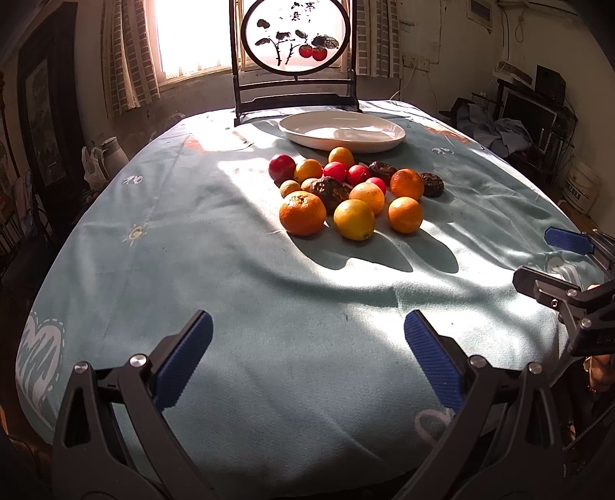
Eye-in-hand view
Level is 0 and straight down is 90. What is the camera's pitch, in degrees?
46
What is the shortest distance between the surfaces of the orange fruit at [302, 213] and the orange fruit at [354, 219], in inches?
0.4
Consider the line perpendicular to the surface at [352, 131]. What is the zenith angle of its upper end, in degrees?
1
